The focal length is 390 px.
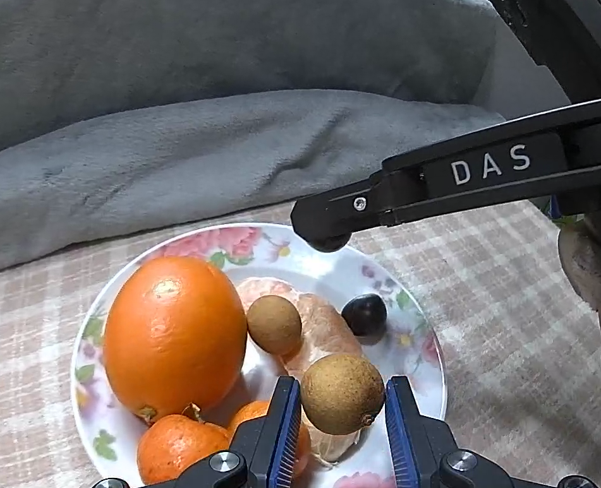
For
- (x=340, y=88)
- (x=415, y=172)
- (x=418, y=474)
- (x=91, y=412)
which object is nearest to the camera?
(x=418, y=474)

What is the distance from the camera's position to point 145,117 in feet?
0.84

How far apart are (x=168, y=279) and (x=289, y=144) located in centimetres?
18.1

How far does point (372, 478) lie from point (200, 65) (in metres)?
0.29

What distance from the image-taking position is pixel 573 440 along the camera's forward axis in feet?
0.55

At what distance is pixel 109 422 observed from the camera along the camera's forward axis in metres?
0.14

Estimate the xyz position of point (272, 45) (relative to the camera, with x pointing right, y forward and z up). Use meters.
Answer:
(-0.026, 0.281, 0.159)

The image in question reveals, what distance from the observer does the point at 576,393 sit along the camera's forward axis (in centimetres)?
19.5

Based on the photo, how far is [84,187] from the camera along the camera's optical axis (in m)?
0.23

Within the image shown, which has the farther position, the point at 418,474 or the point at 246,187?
the point at 246,187

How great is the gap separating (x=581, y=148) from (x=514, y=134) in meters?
0.02

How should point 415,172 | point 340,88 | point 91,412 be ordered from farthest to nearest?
point 340,88, point 91,412, point 415,172

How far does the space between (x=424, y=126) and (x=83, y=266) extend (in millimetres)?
314

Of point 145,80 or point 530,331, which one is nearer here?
point 530,331

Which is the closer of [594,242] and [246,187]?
[594,242]

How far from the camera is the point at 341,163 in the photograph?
325 mm

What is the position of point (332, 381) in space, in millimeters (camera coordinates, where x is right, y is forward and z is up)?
(9, 108, -40)

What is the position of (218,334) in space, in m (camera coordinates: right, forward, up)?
(-0.033, 0.147, -0.035)

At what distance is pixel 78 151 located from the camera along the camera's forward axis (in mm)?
233

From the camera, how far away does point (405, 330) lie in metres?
0.20

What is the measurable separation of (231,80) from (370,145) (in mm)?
130

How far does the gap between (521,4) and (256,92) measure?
234mm

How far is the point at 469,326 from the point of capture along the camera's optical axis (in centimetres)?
23.6
